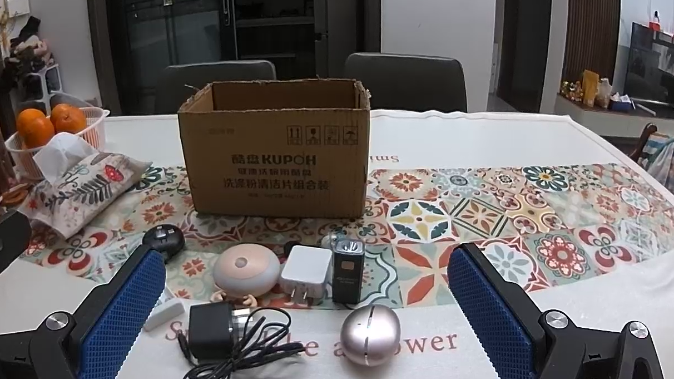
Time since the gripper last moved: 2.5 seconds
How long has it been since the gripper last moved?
It has been 2.5 seconds since the gripper last moved.
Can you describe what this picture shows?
A robot gripper's blue-padded fingers reach over a table with a patterned cloth, where chargers and small gadgets sit in front of a cardboard box, with a basket of oranges to the left.
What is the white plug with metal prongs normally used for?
Charging electronic devices
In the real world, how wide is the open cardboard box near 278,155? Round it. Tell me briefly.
Roughly 23 cm.
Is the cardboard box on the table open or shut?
The cardboard box is open at the top.
